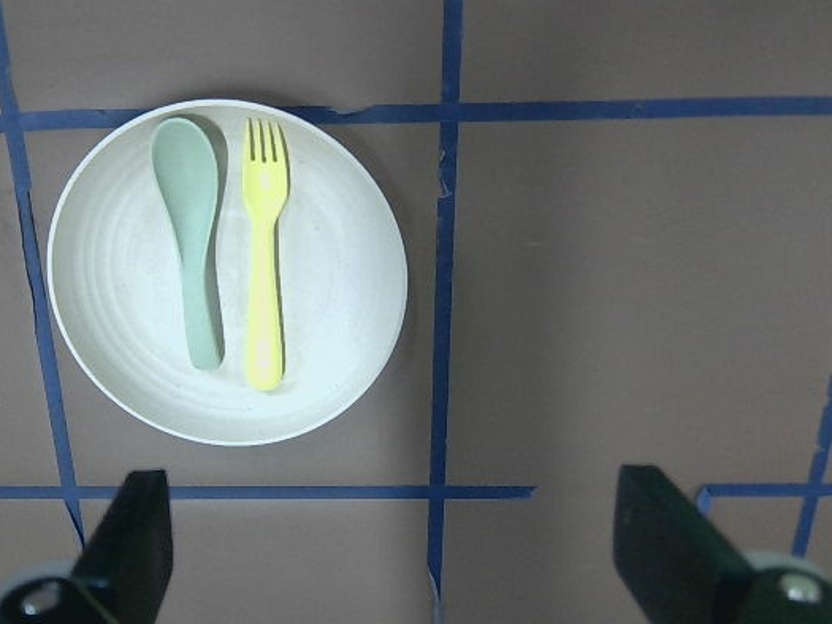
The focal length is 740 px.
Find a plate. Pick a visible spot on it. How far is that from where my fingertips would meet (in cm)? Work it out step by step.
Where the fingertips would meet: pixel (391, 486), depth ≈ 15.9 cm
Plate: pixel (111, 249), depth ≈ 42.5 cm
Forward = object depth − fingertip depth = 42.5 − 15.9 = 26.6 cm
Right of the fingertips ≈ -14.1 cm
Down from the fingertips ≈ -7.1 cm
Straight-line distance = √(forward² + right² + down²) = √(26.6² + (-14.1)² + (-7.1)²) = 30.9 cm
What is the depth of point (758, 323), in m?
0.43
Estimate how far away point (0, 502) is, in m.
0.49
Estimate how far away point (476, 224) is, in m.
0.42
